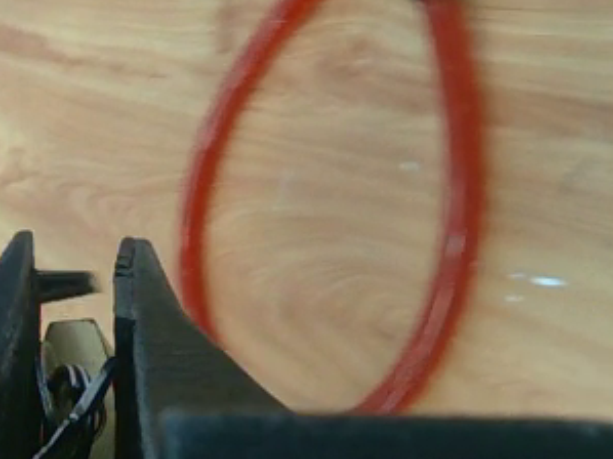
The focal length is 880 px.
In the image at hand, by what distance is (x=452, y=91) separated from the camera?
32.8cm

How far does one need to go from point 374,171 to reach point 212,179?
0.338ft

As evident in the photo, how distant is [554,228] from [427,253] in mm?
51

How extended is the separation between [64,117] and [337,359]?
10.95 inches

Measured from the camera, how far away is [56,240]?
1.808 ft

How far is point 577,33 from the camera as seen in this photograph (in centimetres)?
30.7

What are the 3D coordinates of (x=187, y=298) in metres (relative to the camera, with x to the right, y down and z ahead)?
(-0.059, 0.034, 0.439)

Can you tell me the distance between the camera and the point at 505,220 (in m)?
0.323

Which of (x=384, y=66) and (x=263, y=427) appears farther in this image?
(x=384, y=66)

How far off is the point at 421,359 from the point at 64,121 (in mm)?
318

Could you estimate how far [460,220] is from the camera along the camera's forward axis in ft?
1.068

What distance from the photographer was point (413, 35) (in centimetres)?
35.5

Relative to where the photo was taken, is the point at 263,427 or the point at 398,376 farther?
the point at 398,376

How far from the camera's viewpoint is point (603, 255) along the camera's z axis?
0.298m

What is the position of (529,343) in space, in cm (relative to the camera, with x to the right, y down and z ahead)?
(7.1, 3.6, 31.5)

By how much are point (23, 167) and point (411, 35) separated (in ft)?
1.114

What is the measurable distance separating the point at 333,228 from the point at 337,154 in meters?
0.031

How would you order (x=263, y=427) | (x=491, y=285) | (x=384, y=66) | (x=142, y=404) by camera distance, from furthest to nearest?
(x=384, y=66) > (x=491, y=285) > (x=142, y=404) > (x=263, y=427)

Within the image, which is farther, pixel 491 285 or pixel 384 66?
pixel 384 66

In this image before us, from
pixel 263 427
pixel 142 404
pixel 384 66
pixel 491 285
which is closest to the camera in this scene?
pixel 263 427

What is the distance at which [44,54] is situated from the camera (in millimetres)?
584

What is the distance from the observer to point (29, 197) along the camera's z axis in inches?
23.05

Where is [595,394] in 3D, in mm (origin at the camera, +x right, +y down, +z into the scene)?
(86, 49, 298)
